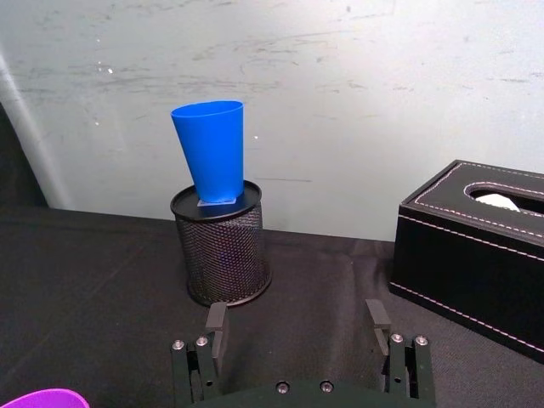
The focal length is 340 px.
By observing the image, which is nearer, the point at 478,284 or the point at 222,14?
the point at 478,284

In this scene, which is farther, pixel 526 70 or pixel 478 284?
pixel 526 70

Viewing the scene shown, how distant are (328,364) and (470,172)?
22.6cm

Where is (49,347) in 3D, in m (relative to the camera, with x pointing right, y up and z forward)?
(-0.196, -0.126, 0.294)

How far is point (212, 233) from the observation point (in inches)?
11.14

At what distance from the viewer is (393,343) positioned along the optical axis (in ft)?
0.451

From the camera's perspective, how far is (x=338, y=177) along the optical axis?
66.1 centimetres

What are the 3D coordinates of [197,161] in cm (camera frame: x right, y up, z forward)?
(-6.3, 3.7, 28.7)

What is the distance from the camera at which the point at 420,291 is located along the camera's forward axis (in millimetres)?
296

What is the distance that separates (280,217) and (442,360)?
1.716 feet

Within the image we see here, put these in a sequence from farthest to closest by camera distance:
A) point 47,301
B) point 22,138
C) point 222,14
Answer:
point 22,138
point 222,14
point 47,301

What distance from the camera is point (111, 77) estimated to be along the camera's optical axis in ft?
2.380

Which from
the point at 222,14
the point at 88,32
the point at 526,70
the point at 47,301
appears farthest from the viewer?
the point at 88,32

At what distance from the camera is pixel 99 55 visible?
0.709 m

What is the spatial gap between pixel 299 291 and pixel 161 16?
57.8cm

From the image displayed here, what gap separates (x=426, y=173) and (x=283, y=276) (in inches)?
15.28

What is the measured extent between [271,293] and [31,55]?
0.835 metres

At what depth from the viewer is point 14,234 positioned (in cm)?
48.6

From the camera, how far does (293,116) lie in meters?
0.631

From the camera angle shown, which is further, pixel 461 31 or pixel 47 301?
pixel 461 31

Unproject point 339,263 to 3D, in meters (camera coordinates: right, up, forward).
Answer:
(0.074, -0.064, 0.363)

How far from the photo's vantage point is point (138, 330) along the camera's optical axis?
303mm

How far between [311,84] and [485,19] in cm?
26.7
